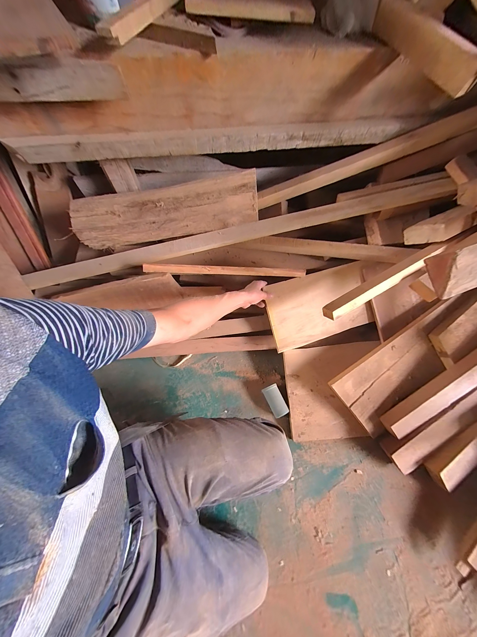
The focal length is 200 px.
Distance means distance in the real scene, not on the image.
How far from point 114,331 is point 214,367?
0.546 m

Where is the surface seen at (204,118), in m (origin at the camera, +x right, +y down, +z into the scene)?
(-0.084, -0.496, 0.508)

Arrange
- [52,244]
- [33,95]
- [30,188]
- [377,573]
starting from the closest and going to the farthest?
[33,95] → [377,573] → [30,188] → [52,244]

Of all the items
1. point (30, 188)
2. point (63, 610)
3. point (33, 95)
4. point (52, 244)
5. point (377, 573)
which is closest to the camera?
point (63, 610)

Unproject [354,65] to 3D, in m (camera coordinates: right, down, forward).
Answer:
(0.279, -0.608, 0.492)

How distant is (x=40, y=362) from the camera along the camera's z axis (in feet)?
0.667

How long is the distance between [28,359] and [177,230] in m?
0.576

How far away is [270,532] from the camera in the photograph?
60.4cm

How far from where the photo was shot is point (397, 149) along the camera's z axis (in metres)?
0.610

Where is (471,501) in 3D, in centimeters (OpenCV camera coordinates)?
(68.2, 53.2, 59.7)

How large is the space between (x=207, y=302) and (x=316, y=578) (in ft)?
2.676

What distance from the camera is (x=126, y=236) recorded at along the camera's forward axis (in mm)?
671

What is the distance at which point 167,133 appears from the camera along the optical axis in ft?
1.731

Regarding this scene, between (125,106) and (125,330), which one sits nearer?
(125,330)

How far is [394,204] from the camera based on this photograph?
0.650 m

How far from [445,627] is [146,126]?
59.11 inches

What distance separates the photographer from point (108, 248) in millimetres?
724

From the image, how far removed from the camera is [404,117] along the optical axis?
609 mm

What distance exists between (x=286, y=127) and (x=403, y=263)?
0.514 m

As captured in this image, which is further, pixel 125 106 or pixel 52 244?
pixel 52 244

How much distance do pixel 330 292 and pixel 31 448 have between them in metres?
0.775

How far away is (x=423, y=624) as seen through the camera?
536mm
